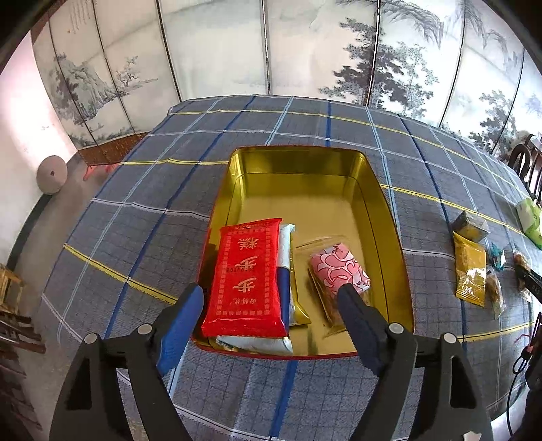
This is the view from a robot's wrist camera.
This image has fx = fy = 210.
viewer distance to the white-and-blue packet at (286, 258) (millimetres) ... 179
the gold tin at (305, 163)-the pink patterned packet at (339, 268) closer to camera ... pink patterned packet
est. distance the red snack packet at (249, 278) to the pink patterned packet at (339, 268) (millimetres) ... 71
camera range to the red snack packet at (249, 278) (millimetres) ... 156
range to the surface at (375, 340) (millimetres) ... 64
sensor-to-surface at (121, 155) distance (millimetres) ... 1312
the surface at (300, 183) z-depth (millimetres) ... 279
